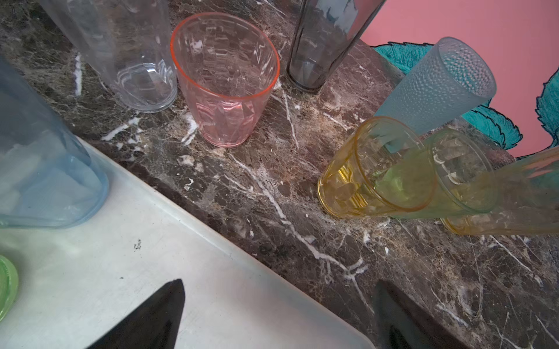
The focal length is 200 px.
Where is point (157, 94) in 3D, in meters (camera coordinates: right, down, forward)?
(-0.124, -0.084, 0.204)

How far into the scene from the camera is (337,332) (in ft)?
0.629

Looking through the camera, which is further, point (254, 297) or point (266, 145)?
point (266, 145)

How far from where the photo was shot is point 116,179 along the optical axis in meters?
0.182

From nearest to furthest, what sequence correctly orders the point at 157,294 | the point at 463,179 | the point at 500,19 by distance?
the point at 157,294 < the point at 463,179 < the point at 500,19

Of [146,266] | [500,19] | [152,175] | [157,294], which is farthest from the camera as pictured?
[500,19]

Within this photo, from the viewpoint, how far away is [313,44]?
0.229 meters

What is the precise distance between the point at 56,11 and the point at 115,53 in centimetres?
3.3

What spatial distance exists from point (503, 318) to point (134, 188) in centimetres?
47.0

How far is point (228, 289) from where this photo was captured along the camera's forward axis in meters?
0.180

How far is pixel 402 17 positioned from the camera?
33.9cm

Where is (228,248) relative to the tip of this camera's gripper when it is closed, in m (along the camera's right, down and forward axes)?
(-0.045, 0.010, 0.092)

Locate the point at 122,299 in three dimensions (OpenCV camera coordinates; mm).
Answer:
(-124, 89, 157)

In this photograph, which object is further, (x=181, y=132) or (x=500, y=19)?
(x=500, y=19)

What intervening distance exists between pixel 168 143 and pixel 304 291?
0.671ft

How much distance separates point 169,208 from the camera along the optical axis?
184 mm

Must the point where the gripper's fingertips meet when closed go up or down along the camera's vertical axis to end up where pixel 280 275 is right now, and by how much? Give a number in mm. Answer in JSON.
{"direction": "down", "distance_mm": 40}

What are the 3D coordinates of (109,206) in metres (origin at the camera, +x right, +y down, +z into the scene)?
(-0.149, 0.022, 0.174)

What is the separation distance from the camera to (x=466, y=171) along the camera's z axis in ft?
0.707

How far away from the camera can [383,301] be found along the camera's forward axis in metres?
0.080

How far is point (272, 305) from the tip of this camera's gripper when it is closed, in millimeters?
108

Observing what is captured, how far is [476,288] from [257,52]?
15.16 inches

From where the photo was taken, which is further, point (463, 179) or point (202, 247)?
point (463, 179)

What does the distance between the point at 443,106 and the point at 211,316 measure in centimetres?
30.8

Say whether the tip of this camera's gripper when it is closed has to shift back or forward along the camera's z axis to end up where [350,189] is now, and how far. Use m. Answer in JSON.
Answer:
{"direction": "forward", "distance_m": 0.078}

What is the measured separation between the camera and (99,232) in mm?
167

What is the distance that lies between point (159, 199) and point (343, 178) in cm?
17.0
